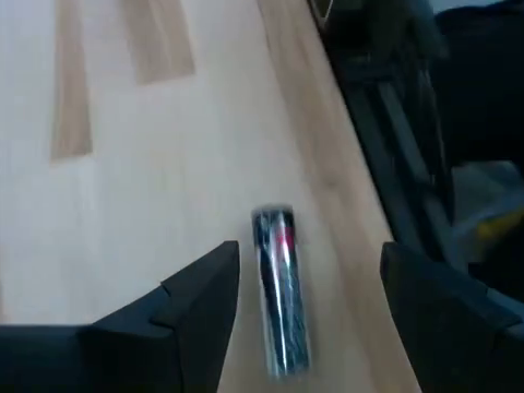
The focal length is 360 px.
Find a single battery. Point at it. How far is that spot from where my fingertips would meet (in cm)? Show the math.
Where the fingertips would meet: at (312, 261), depth ≈ 11.0 cm
Single battery: at (282, 289), depth ≈ 11.2 cm
Forward = object depth − fingertip depth = 11.2 − 11.0 = 0.2 cm
Right of the fingertips ≈ -0.9 cm
Down from the fingertips ≈ 0.9 cm
Straight-line distance = √(forward² + right² + down²) = √(0.2² + (-0.9)² + 0.9²) = 1.3 cm
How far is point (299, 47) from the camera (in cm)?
15.1
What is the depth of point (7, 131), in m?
0.133
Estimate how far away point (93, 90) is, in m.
0.140
